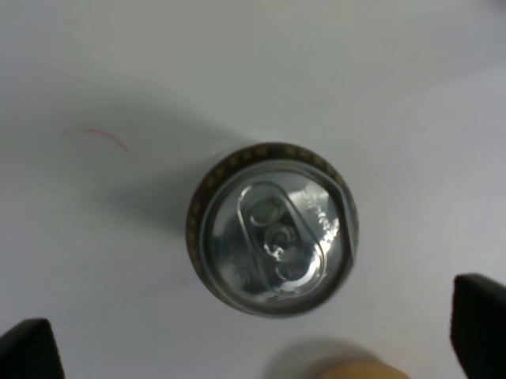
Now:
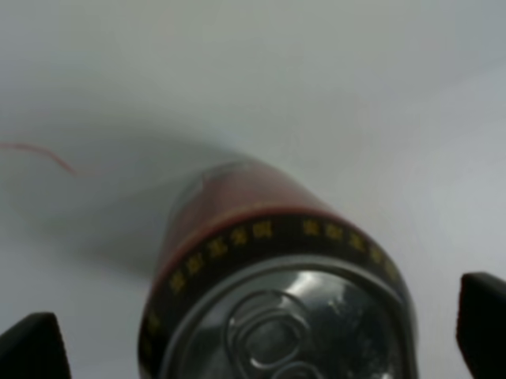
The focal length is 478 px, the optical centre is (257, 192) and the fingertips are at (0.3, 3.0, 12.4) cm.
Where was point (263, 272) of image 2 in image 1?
[261, 171]
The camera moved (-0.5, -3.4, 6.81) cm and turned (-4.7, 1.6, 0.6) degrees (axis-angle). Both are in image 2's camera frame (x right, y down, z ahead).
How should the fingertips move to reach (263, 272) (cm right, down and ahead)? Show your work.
Match in image 1: (261, 171)
Lens distortion: small
With the camera's turn undone = (261, 171) rotated by (4.7, -1.6, -0.6) degrees = (247, 132)
Disparity in y = 132 - 272 = -140 px
Pixels from centre = 132 - 192 = -60 px
Depth = (focal length * move down - pixels from centre * move ahead) / disparity = (478 * (-3.4) - (-60) * 6.81) / (-140) = (-1625.2 - (-408.6)) / (-140) = -1216.6 / (-140) = 8.7 cm
Right of the camera = (x - centre x) * depth / focal length = (263 - 257) * 8.7 / 478 = 0.1 cm
Down from the camera = (y - centre y) * depth / focal length = (272 - 192) * 8.7 / 478 = 1.5 cm
From the fingertips = (right, down, depth) - fingertips = (0.1, 1.5, 8.7) - (0.3, 3.0, 12.4) = (-0.2, -1.5, -3.7) cm
Between the fingers? no
